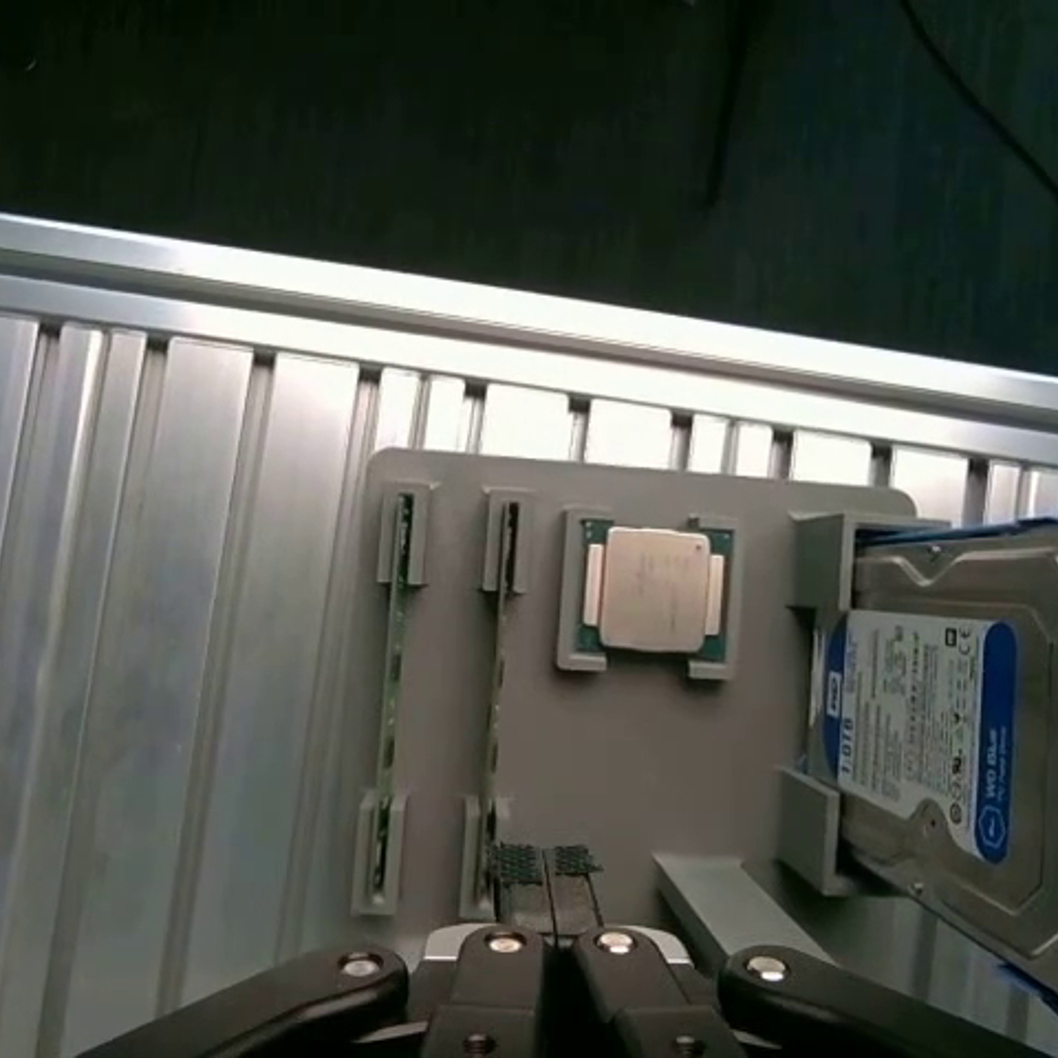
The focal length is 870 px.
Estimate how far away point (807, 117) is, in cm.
124.9
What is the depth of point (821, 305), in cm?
122.8
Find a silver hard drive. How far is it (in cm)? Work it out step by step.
Pixel: (964, 728)
Edge pixels: (957, 926), (971, 540)
Size in the image = √((971 − 957)² + (926 − 540)²) = 386 px
Real size ≈ 10.0 cm
Distance = focal length × real size ÷ size in the image = 870 × 10.0 ÷ 386 = 22.5 cm
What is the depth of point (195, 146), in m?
1.165
